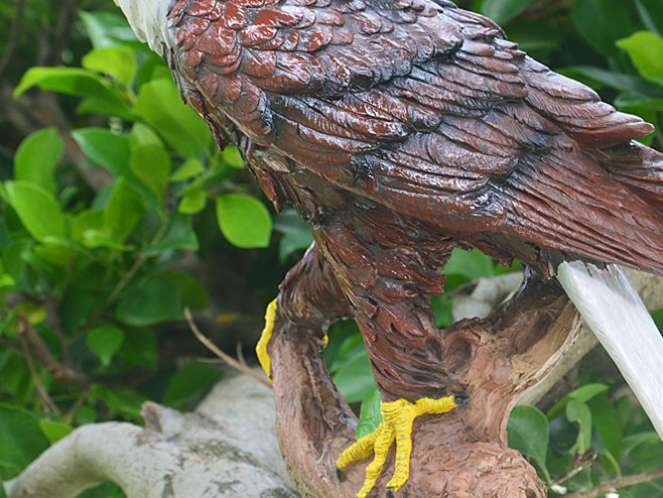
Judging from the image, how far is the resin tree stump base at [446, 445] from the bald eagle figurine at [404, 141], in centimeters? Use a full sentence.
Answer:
The resin tree stump base at [446, 445] and the bald eagle figurine at [404, 141] sit about 15.2 centimetres from each other.
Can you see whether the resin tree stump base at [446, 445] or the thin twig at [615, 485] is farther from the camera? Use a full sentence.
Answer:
Of the two, the resin tree stump base at [446, 445] and the thin twig at [615, 485], the farther is the thin twig.
